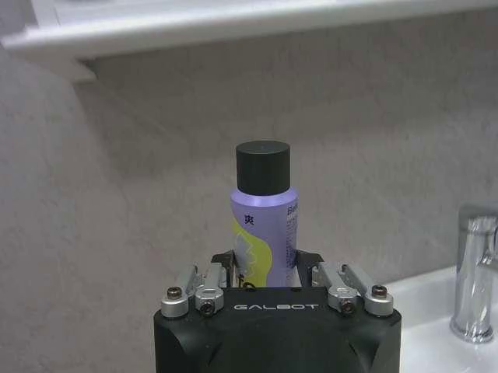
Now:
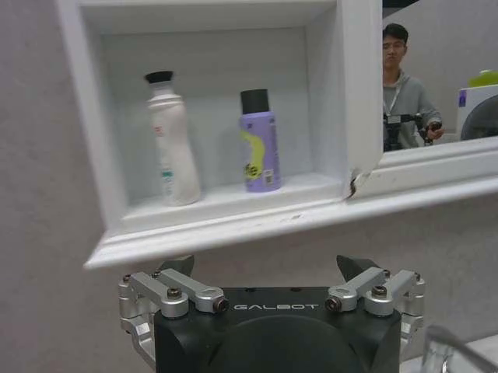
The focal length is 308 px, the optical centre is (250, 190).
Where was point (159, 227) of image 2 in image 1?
[96, 20]
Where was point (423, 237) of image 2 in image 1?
[459, 85]
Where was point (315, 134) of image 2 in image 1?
out of view
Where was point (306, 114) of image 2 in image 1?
out of view
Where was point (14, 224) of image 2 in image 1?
out of view
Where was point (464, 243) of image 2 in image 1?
out of view
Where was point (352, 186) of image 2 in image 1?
out of view
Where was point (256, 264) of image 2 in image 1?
[242, 113]
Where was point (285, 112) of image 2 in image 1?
out of view
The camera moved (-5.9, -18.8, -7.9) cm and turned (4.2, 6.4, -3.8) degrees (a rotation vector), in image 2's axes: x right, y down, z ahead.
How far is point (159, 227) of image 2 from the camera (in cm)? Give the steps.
In image 1: (96, 20)
Lens distortion: small
With the camera's turn undone = (96, 20) rotated by (-4.2, -6.4, 3.8) degrees = (69, 28)
Disparity in y = 28 - 227 = -199 px
Pixels from centre = 28 - 190 = -162 px
Depth = (focal length · move down - pixels from centre · move ahead) / disparity = (308 · (-18.8) - (-162) · (-7.9)) / (-199) = (-5790.4 - 1279.8) / (-199) = -7070.2 / (-199) = 35.5 cm
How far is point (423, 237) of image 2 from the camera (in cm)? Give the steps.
In image 1: (459, 85)
Lens distortion: small
With the camera's turn undone = (459, 85) rotated by (-4.2, -6.4, 3.8) degrees = (414, 127)
Disparity in y = 127 - 237 = -110 px
Pixels from centre = 127 - 190 = -63 px
Depth = (focal length · move down - pixels from centre · move ahead) / disparity = (308 · (-18.8) - (-63) · (-7.9)) / (-110) = (-5790.4 - 497.7) / (-110) = -6288.1 / (-110) = 57.2 cm
